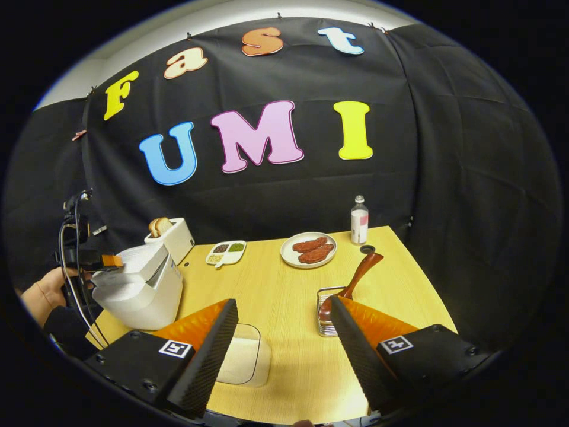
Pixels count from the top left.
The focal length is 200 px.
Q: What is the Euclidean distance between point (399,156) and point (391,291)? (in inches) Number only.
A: 26.8
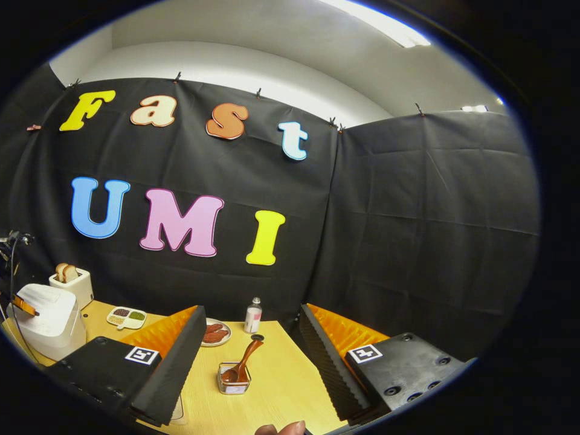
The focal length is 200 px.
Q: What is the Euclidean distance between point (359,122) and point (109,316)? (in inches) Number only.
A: 92.2
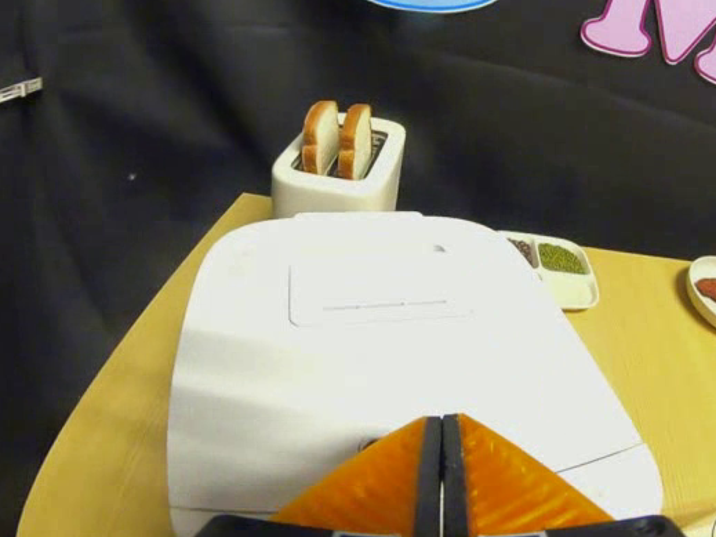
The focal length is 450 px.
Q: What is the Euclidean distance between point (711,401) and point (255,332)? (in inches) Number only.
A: 21.0
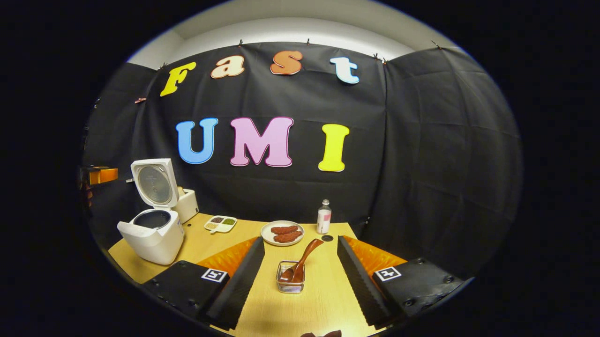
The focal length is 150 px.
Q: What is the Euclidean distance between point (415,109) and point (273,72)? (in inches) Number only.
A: 35.9
